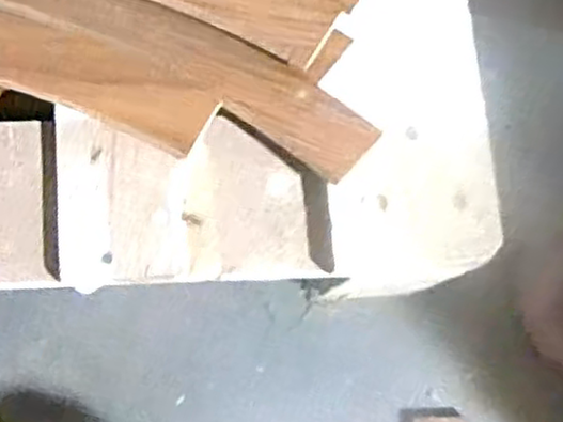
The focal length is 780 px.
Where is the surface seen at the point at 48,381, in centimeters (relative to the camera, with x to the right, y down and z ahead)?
(-17.8, 13.1, 56.9)

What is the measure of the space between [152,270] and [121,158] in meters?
0.077

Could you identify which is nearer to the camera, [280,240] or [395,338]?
[280,240]

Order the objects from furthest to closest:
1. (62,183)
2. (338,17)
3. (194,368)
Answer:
(194,368)
(338,17)
(62,183)

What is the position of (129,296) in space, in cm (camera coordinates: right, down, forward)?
(-11.8, 6.6, 59.0)

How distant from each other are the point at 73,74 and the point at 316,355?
28.6 cm

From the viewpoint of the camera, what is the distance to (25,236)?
1.605 ft

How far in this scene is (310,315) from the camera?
2.035 ft

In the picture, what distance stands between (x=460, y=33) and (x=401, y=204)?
0.132m

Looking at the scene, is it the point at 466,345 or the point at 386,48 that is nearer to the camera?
the point at 386,48

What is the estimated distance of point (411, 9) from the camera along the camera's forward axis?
556mm

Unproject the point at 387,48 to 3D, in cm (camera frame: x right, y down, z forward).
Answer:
(6.7, -10.7, 54.3)

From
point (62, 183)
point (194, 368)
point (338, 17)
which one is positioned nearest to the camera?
point (62, 183)

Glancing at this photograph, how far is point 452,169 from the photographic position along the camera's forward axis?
521mm

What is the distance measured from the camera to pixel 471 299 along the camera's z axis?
63.6cm

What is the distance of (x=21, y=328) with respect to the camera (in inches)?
22.47

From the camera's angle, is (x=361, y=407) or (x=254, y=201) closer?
(x=254, y=201)

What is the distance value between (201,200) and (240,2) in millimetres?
127

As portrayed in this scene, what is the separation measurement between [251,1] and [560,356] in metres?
0.359

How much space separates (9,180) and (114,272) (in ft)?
0.320

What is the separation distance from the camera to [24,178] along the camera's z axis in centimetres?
49.6

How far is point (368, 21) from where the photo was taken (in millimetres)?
545

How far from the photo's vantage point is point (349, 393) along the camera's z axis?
61.9 centimetres
